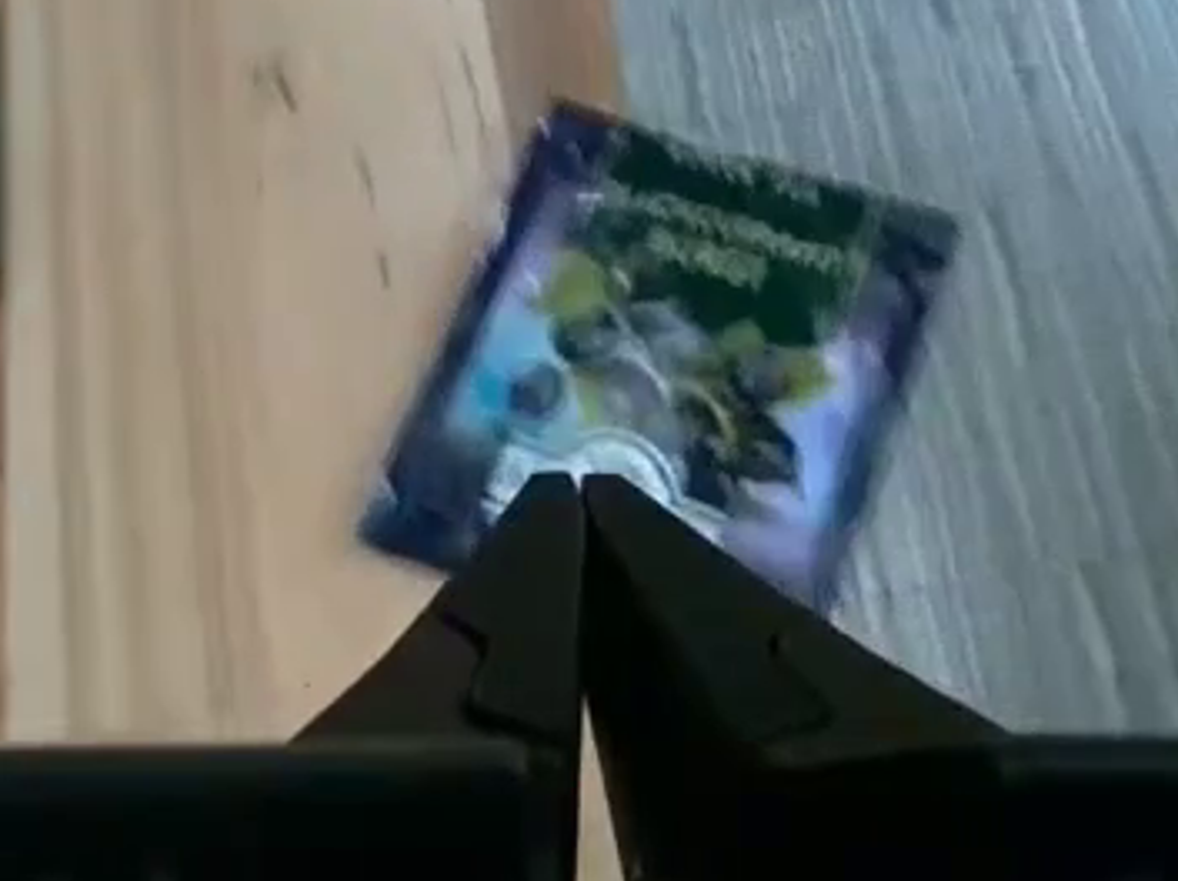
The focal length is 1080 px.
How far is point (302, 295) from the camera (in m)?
0.171
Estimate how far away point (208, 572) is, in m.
0.157
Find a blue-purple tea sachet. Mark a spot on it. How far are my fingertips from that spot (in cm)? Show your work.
Where the fingertips would meet: at (598, 512), depth ≈ 10.9 cm
Blue-purple tea sachet: at (689, 345), depth ≈ 15.7 cm
Ahead = object depth − fingertip depth = 15.7 − 10.9 = 4.8 cm
Right of the fingertips ≈ 1.8 cm
Down from the fingertips ≈ -1.6 cm
Total distance = √(ahead² + right² + down²) = √(4.8² + 1.8² + (-1.6)²) = 5.4 cm
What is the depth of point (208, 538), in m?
0.159
